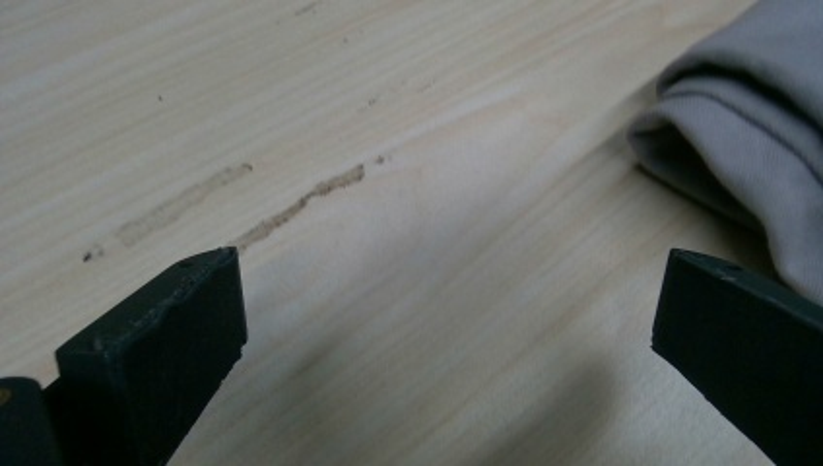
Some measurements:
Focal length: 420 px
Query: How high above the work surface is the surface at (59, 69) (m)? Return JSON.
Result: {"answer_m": 0.000}
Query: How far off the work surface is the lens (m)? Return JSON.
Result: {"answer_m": 0.119}
